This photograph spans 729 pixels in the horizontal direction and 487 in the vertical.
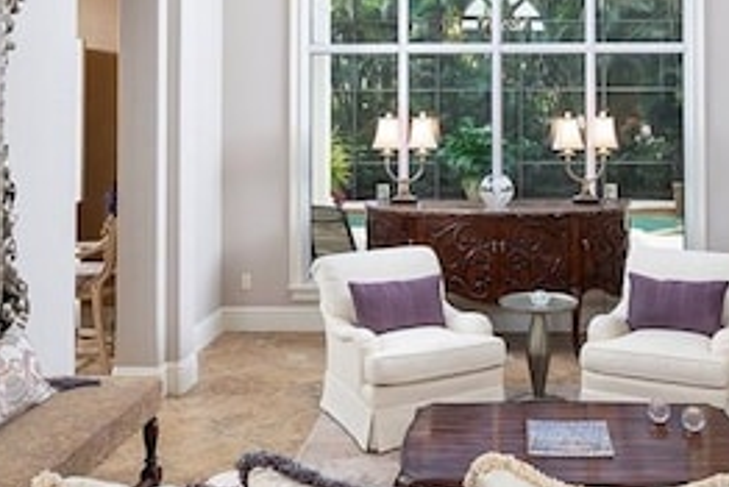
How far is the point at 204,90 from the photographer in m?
6.00

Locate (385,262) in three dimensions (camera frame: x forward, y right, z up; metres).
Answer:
(4.75, 0.12, -0.09)

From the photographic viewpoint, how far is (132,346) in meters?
5.29

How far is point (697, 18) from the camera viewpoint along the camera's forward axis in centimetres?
595

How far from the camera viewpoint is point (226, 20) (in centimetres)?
640

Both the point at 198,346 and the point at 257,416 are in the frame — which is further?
the point at 198,346

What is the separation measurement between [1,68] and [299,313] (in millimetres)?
3360

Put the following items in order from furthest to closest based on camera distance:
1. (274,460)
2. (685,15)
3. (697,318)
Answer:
(685,15) > (697,318) > (274,460)

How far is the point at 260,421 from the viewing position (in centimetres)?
484

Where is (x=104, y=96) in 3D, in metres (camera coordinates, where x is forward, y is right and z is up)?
(7.92, -2.12, 1.25)

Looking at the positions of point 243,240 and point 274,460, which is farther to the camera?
point 243,240

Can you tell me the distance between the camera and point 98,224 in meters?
8.12

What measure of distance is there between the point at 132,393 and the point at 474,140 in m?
3.44

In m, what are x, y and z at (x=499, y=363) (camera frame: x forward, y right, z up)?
(4.46, 0.66, -0.57)

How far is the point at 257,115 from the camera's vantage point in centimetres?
647

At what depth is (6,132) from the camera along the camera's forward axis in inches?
144

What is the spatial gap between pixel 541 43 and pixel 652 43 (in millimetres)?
783

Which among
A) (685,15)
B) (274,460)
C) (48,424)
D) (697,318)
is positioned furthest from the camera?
(685,15)

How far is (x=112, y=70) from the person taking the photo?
7.91 metres

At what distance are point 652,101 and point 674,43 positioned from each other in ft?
1.43

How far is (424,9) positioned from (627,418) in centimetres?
373

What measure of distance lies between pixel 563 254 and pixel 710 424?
2.33 metres

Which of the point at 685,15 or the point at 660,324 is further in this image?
the point at 685,15
